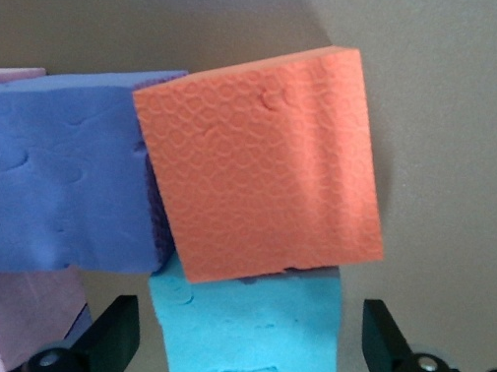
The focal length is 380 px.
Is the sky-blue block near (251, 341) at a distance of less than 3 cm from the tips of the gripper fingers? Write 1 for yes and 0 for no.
0

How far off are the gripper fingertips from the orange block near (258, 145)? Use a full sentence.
The orange block near (258, 145) sits 9.5 cm from the gripper's fingertips.

